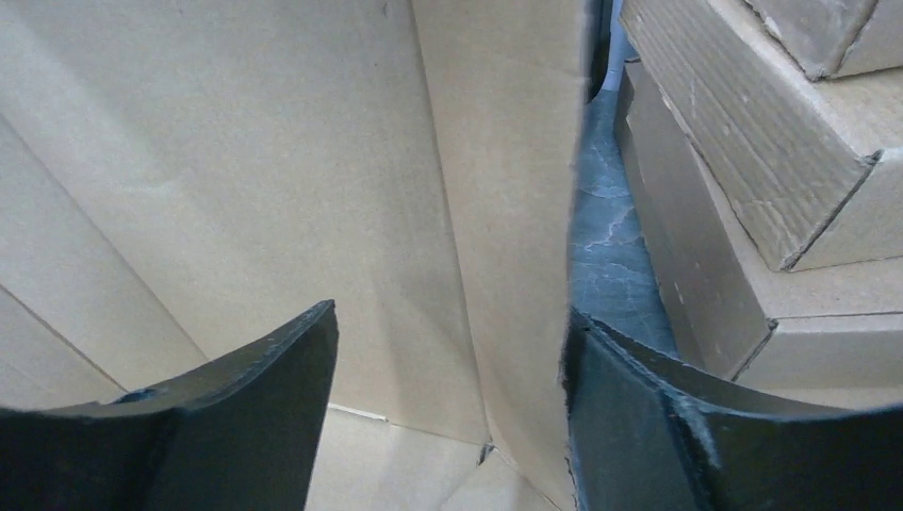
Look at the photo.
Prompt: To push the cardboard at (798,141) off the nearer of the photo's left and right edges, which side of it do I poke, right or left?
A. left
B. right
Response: A

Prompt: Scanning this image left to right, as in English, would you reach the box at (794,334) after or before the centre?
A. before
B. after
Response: B

